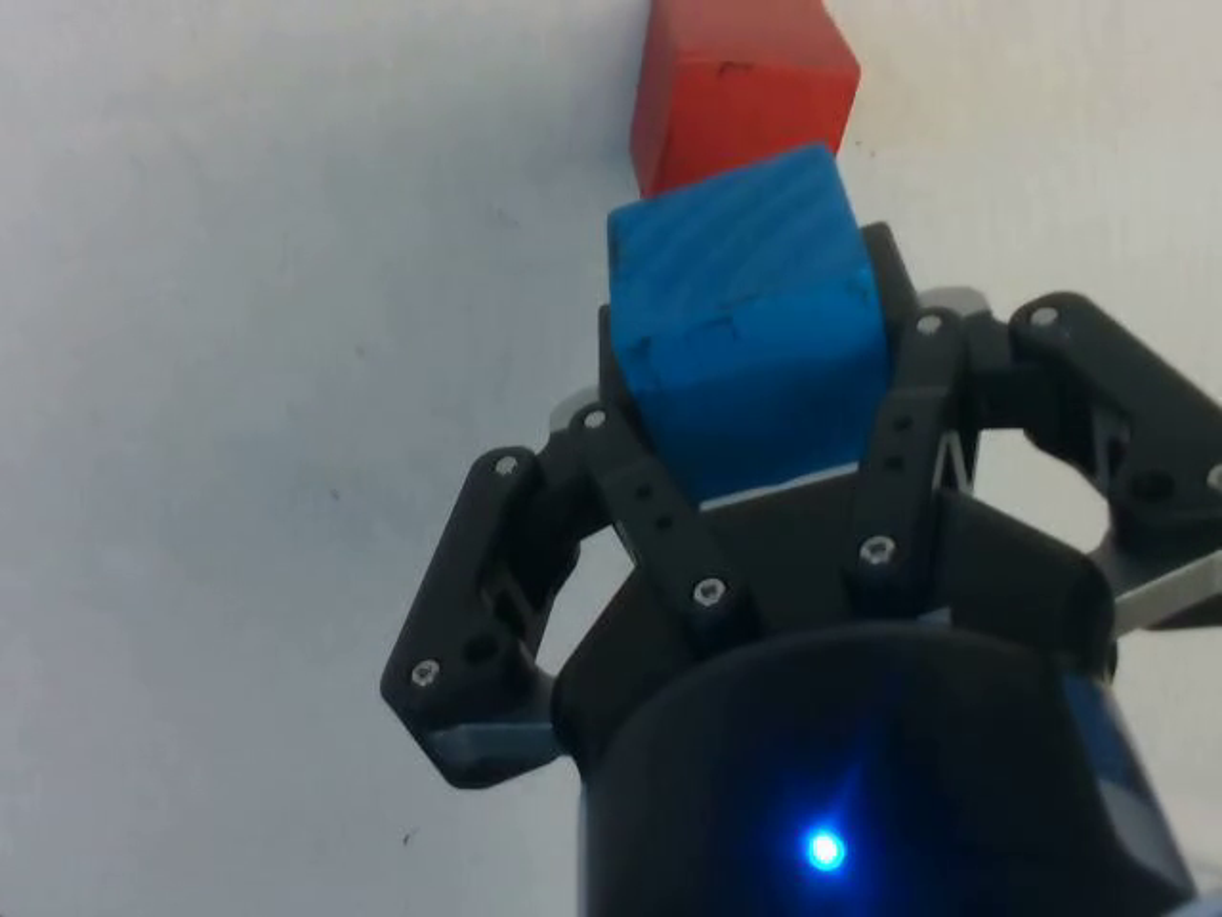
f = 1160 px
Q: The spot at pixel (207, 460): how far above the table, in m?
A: 0.000 m
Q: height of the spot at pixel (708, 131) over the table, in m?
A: 0.048 m
